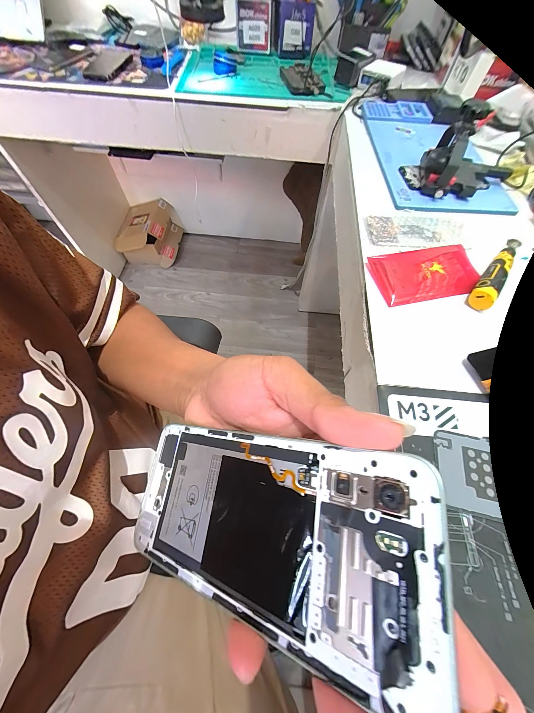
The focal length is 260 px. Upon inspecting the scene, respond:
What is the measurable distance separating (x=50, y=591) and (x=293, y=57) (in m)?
1.086

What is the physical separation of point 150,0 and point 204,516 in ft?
3.693

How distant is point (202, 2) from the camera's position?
18.83 inches

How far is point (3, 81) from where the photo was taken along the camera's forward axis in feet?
1.944

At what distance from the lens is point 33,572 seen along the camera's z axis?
0.167m

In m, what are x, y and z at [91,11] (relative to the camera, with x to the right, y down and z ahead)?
(-0.473, -0.927, 0.688)

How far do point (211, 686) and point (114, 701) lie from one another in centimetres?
10.7

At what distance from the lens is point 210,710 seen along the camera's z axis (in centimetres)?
29.8

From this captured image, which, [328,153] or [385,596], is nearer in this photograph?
[385,596]

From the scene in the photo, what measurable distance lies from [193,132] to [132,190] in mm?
820

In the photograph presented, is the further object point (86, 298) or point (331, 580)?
point (86, 298)

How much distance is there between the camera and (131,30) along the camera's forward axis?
71.6cm

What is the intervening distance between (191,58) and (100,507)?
1.080 m

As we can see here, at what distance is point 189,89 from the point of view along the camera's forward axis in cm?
61.0

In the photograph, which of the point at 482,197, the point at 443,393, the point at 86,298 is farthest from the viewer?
the point at 482,197

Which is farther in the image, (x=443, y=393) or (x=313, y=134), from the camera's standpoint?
(x=313, y=134)

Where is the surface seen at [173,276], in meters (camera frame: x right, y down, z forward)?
(-0.504, -0.430, 1.378)

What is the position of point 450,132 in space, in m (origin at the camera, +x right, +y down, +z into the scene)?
(0.319, -0.389, 0.444)

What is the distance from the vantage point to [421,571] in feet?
0.271

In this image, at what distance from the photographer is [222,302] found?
4.387 ft

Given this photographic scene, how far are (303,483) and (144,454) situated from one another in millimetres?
240

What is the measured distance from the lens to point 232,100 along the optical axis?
0.611 meters

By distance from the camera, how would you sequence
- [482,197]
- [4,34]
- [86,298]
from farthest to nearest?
[4,34], [482,197], [86,298]
